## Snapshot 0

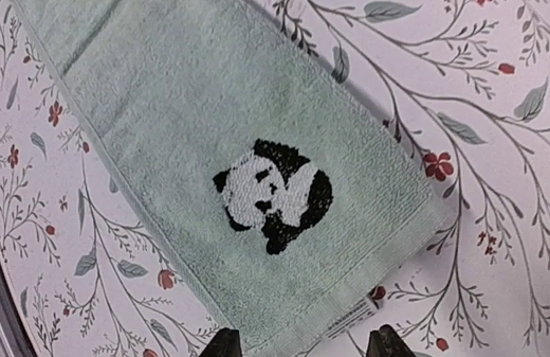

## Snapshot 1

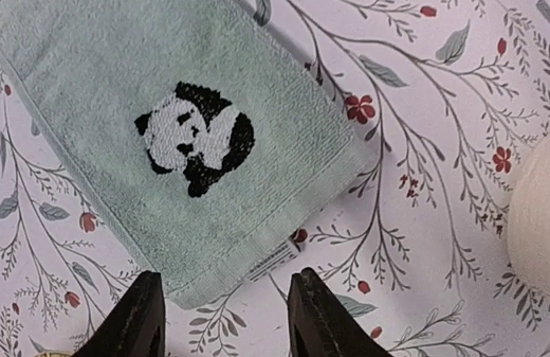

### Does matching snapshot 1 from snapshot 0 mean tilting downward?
Yes.

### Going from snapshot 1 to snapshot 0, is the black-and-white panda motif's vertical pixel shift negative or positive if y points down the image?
Positive.

